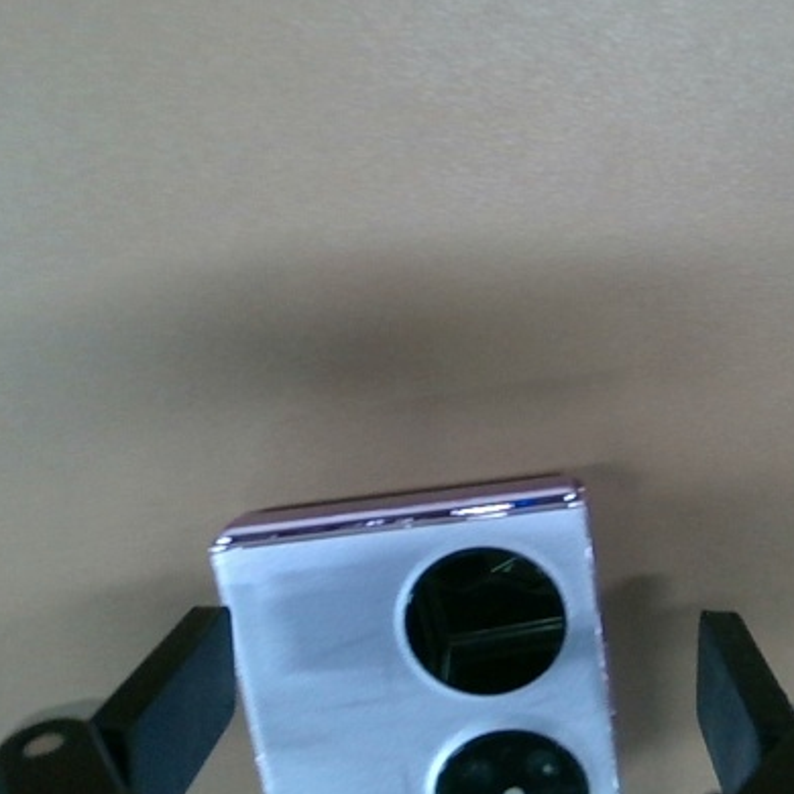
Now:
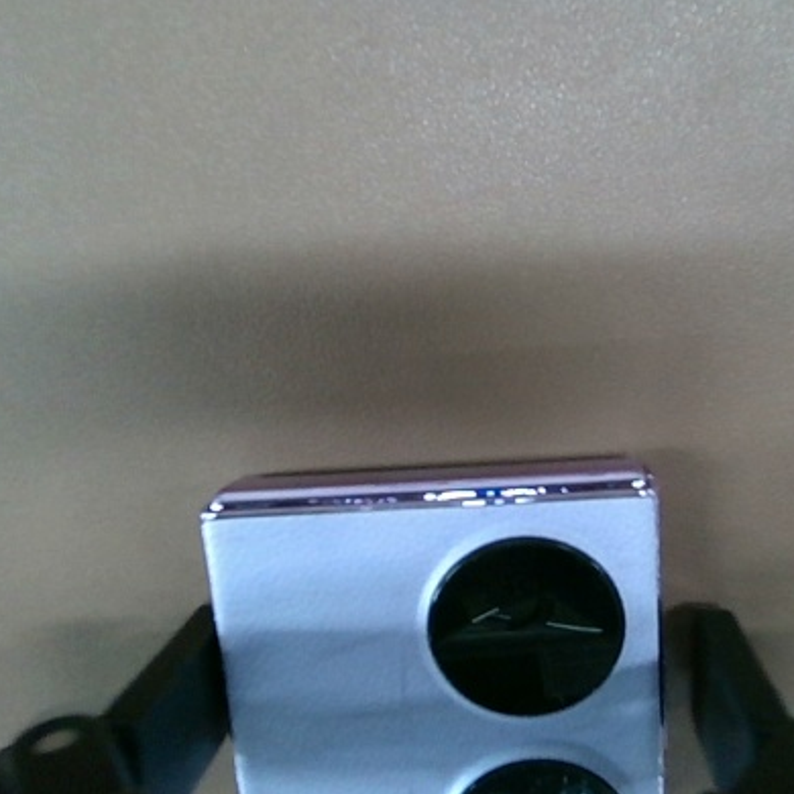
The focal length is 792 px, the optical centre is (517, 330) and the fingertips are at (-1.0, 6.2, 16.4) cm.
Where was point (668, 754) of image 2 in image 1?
[617, 720]
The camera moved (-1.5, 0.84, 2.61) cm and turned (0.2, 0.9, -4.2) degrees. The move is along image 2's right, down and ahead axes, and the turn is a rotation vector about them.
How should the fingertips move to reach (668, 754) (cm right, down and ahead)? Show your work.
Match in image 1: (617, 720)
Lens distortion: small
Corrected for the turn = (617, 720) rotated by (-0.2, -0.9, 4.2) degrees = (576, 729)
Disparity in x = 576 - 668 = -92 px
Pixels from centre = 576 - 517 = 59 px
Depth = (focal length · move right - pixels from centre · move ahead) / disparity = (792 · (-1.5) - 59 · 2.61) / (-92) = (-1188 - 153.99) / (-92) = -1341.99 / (-92) = 14.6 cm
Right of the camera = (x - centre x) · depth / focal length = (668 - 517) · 14.6 / 792 = 2.8 cm
Down from the camera = (y - centre y) · depth / focal length = (754 - 330) · 14.6 / 792 = 7.8 cm
Offset = (right, down, depth) - fingertips = (2.8, 7.8, 14.6) - (-1.0, 6.2, 16.4) = (3.8, 1.6, -1.8) cm
Would closing now pinch that exact spot? maybe
